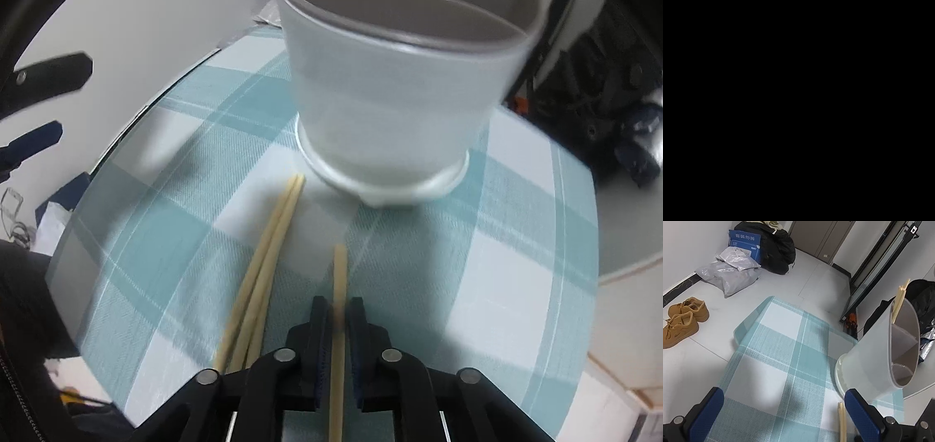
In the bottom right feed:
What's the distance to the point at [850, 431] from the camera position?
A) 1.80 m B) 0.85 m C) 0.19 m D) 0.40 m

C

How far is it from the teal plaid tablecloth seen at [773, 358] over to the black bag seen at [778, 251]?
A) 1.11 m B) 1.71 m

A

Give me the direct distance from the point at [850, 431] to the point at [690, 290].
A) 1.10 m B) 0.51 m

A

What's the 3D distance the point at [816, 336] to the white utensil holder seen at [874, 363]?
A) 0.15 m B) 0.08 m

A

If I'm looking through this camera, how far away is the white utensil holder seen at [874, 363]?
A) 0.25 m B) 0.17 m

B

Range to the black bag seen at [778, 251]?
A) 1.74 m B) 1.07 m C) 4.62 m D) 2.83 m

B

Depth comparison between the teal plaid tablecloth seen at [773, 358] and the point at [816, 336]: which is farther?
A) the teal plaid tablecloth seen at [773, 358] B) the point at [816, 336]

B

